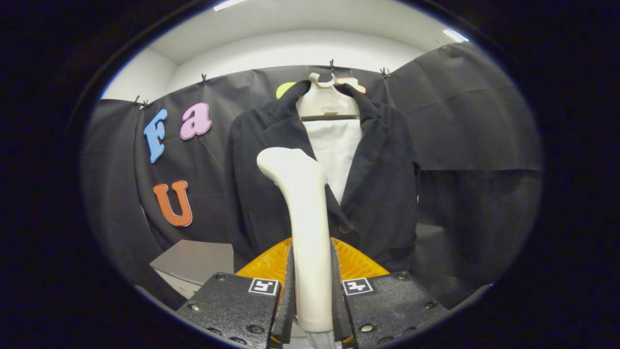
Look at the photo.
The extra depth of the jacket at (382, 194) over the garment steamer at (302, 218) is 7 in.
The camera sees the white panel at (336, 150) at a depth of 11 in.
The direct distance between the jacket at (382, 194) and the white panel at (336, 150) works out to 5 in.
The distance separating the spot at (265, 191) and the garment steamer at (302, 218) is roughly 6 in.
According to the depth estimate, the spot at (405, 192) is 12 in from the camera.
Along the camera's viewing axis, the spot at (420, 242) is 31 in out.
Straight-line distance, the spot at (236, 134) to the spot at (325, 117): 7 in.
